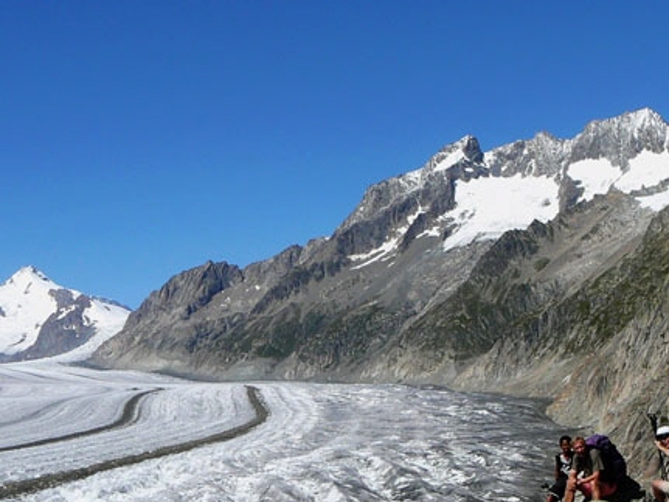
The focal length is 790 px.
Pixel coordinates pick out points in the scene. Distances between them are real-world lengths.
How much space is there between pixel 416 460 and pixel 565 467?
41.3 m

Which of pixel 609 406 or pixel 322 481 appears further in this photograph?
pixel 609 406

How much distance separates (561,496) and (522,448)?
4973 centimetres

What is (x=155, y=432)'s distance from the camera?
7425 cm

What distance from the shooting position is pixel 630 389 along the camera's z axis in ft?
241

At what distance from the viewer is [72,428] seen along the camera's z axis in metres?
78.2

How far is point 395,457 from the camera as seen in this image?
6329 cm

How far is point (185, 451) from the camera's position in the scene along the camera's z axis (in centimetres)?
6230

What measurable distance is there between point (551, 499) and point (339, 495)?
25733 mm

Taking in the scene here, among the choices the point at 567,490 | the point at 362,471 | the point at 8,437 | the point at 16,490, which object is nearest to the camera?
the point at 567,490

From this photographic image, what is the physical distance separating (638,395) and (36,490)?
45071mm

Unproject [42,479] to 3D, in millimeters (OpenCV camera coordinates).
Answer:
(-18364, 14371, 48682)

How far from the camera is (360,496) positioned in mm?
47926

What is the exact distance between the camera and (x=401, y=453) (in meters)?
66.2

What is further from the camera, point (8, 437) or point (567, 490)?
point (8, 437)

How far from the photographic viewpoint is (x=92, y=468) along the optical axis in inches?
2088

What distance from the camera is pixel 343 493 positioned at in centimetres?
4812

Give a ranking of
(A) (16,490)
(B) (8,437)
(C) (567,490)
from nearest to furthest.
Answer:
(C) (567,490), (A) (16,490), (B) (8,437)

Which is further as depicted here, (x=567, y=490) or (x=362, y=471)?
(x=362, y=471)

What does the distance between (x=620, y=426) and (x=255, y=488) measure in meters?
30.5

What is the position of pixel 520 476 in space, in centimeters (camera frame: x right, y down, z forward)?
(1326, 1610, 5633)

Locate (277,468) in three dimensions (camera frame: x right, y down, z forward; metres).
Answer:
(-4.14, 15.61, 56.07)

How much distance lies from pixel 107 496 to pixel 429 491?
19994 mm
